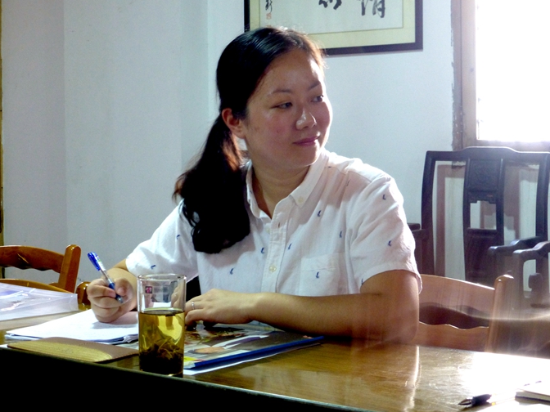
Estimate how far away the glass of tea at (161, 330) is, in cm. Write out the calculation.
Edges: (161, 274), (161, 373)
Actual size ~ 13.5 cm
Apparent size = 373 - 274 = 99 px
Focal length ~ 1170 px
Distance = focal length * actual size / apparent size = 1170 * 13.5 / 99 = 159.5 cm
